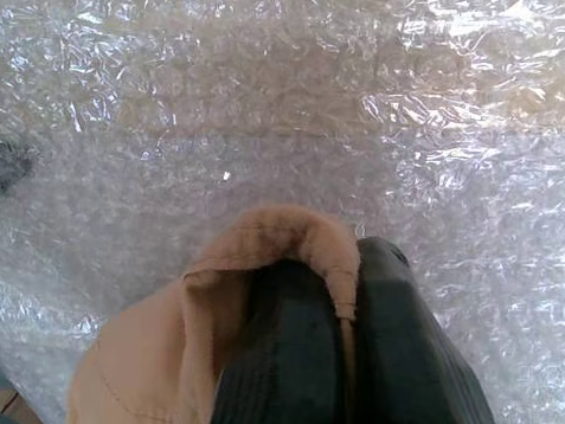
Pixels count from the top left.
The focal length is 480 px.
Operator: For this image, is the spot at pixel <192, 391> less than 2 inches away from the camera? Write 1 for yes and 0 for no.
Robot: 0
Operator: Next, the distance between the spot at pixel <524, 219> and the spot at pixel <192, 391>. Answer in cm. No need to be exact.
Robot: It's about 13 centimetres.
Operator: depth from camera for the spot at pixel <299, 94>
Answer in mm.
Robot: The spot at pixel <299, 94> sits about 149 millimetres away.
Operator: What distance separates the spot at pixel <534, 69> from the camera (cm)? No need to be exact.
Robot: I'd say 13 centimetres.
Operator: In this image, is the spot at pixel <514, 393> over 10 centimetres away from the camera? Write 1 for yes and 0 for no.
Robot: 1
